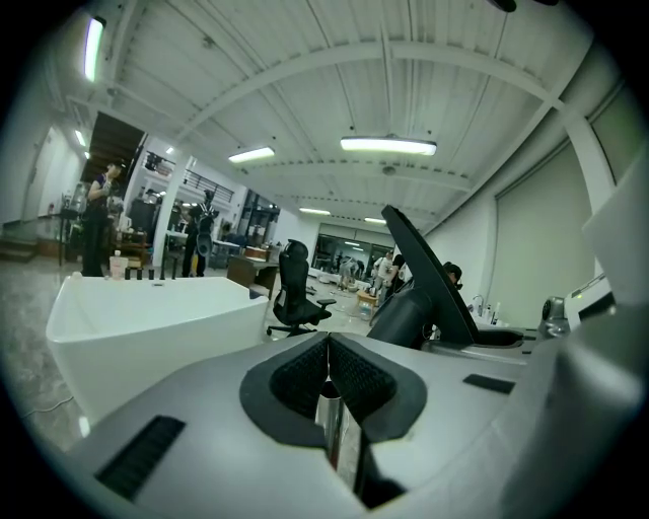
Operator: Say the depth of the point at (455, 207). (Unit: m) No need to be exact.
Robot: around 2.5 m
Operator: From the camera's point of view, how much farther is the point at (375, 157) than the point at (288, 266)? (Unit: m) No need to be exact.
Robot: around 0.8 m
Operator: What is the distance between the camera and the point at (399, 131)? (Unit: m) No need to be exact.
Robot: around 1.5 m
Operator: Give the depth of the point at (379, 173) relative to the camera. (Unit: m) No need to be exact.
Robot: around 2.5 m
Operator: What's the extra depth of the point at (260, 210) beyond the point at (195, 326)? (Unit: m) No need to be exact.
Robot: around 4.0 m
